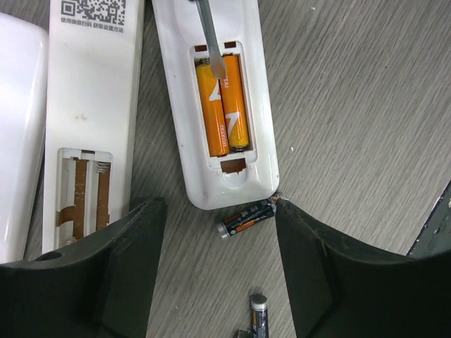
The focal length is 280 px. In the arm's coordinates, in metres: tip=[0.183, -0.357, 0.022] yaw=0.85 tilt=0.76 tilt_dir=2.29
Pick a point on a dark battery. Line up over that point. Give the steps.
Dark battery: pixel (245, 217)
Where the gripper would land: (219, 204)
Offset right in the image ≈ 0.015 m
Offset up in the image ≈ -0.009 m
Image right, in the arm's axes = (cos(yaw), sin(yaw)) = (cos(0.85), sin(0.85)) = (0.660, 0.751)
Image up, in the arm's axes = (-sin(yaw), cos(yaw)) = (-0.751, 0.660)
Move = offset right × image right + offset up × image up = 0.015 × (0.660, 0.751) + (-0.009) × (-0.751, 0.660) = (0.017, 0.005) m
New position = tip + move = (0.183, -0.357) + (0.017, 0.005) = (0.200, -0.352) m
Length of the move = √(0.017² + 0.005²) = 0.018 m
Already lined up (within 0.02 m)? 0.018 < 0.02, so yes
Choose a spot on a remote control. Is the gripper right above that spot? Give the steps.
Remote control: pixel (169, 84)
Where the gripper would land: (219, 204)
Offset right in the image ≈ -0.025 m
Offset up in the image ≈ 0.060 m
Image right, in the arm's axes = (cos(yaw), sin(yaw)) = (cos(0.85), sin(0.85)) = (0.660, 0.751)
Image up, in the arm's axes = (-sin(yaw), cos(yaw)) = (-0.751, 0.660)
Move = offset right × image right + offset up × image up = -0.025 × (0.660, 0.751) + 0.060 × (-0.751, 0.660) = (-0.062, 0.021) m
New position = tip + move = (0.183, -0.357) + (-0.062, 0.021) = (0.121, -0.336) m
Length of the move = √((-0.062)² + 0.021²) = 0.065 m
Lined up (within 0.02 m)? 0.065 ≥ 0.02, so no
